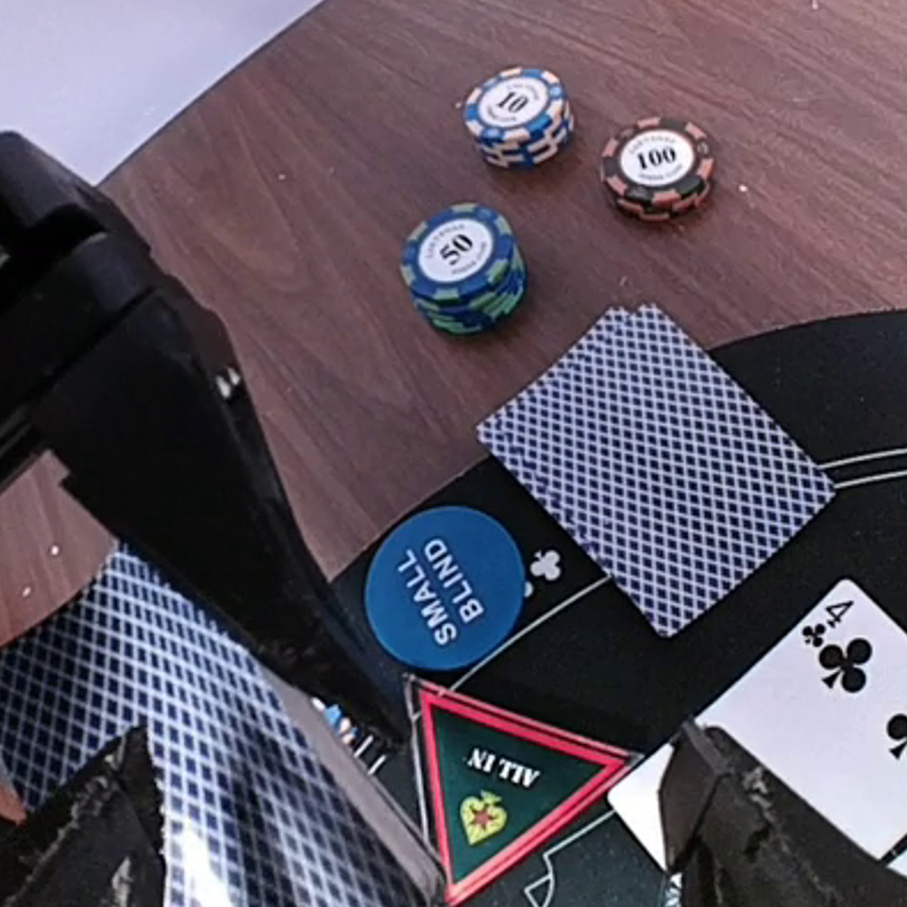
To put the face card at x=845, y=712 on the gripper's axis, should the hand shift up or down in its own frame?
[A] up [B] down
[B] down
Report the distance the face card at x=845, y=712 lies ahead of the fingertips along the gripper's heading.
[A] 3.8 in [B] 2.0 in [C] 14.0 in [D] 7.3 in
[B] 2.0 in
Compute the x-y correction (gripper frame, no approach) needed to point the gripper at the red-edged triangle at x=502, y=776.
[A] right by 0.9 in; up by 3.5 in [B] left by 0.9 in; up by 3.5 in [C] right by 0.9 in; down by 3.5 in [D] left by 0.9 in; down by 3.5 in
[C] right by 0.9 in; down by 3.5 in
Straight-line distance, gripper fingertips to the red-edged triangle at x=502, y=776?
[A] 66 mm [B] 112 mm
[B] 112 mm
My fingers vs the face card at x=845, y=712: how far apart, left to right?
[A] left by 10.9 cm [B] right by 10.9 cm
[B] right by 10.9 cm
